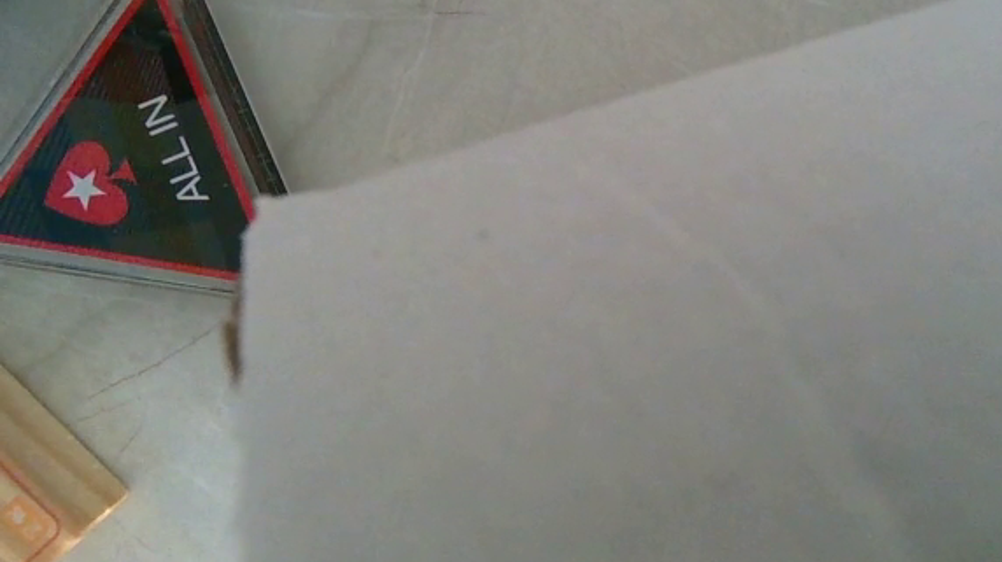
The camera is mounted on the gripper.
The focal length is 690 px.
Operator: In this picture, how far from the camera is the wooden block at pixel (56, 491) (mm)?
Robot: 123 millimetres.
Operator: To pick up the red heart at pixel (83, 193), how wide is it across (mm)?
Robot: 13 millimetres.
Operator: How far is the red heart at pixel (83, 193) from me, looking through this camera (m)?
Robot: 0.120 metres.
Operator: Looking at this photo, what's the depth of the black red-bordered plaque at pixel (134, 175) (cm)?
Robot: 12.0 centimetres.
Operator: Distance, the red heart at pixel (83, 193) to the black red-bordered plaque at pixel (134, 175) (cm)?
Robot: 1.0 centimetres.
